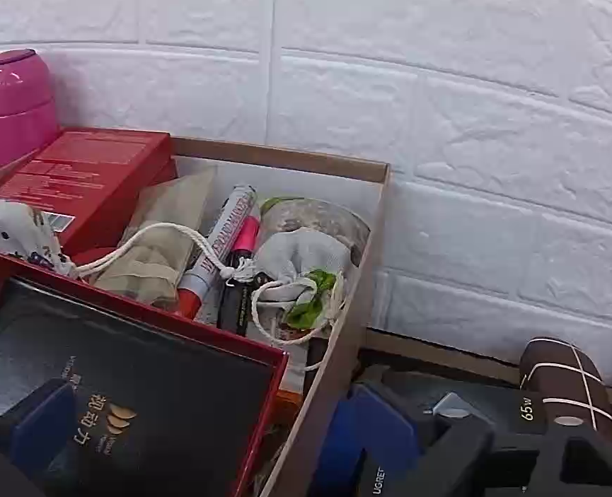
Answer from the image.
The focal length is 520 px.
1. The spot at <5, 317> closer than 34 cm to the lens?
yes
2. camera distance: the spot at <361, 179> less than the spot at <104, 273>?
no
3. Estimate the distance from the camera to the spot at <162, 15>.
35.2 cm
4. Give me the depth of the spot at <495, 20>.
29.8 cm
